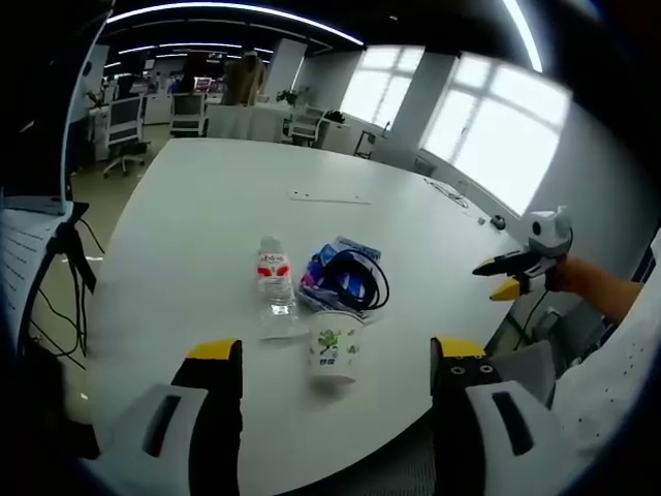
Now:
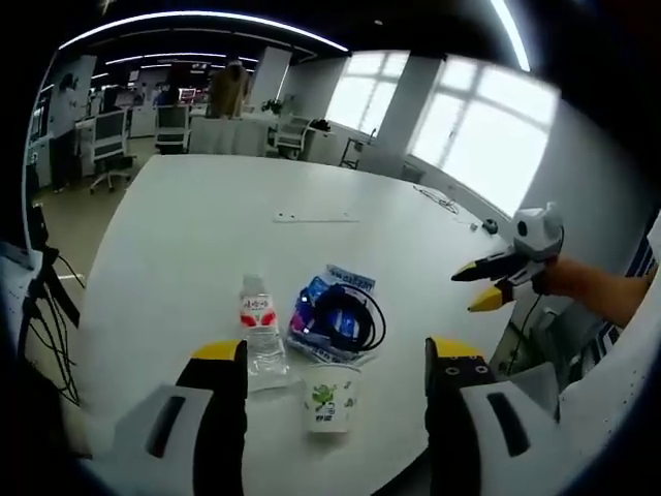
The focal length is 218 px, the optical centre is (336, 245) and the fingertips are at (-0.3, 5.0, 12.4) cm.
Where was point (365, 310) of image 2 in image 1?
[371, 276]
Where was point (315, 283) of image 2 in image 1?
[326, 250]
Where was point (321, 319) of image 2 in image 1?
[330, 280]
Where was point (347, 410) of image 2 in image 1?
[350, 356]
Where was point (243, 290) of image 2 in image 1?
[260, 249]
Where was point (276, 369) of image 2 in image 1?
[286, 318]
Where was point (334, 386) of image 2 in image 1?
[338, 332]
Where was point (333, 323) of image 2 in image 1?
[341, 284]
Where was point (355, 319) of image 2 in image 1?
[362, 284]
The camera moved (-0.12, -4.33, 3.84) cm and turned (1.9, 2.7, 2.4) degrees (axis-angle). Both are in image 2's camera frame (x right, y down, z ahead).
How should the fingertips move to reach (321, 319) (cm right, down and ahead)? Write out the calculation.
Match in image 1: (330, 280)
Lens distortion: too large to triangulate
Depth ~ 30.0 cm
Right of the camera ~ -2.1 cm
Down from the camera ~ 10.6 cm
Offset = (right, down, depth) - fingertips = (-2.1, 10.6, 30.0) - (-0.3, 5.0, 12.4) = (-1.8, 5.6, 17.6) cm
Would the fingertips close on that exact spot? no
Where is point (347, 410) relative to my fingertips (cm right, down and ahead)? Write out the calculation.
Match in image 1: (350, 356)
Lens distortion: too large to triangulate
Depth ~ 18.3 cm
Right of the camera ~ 1.2 cm
Down from the camera ~ 17.6 cm
Offset = (right, down, depth) - fingertips = (1.2, 17.6, 18.3) - (-0.3, 5.0, 12.4) = (1.5, 12.6, 5.9) cm
Would the fingertips close on that exact spot? no
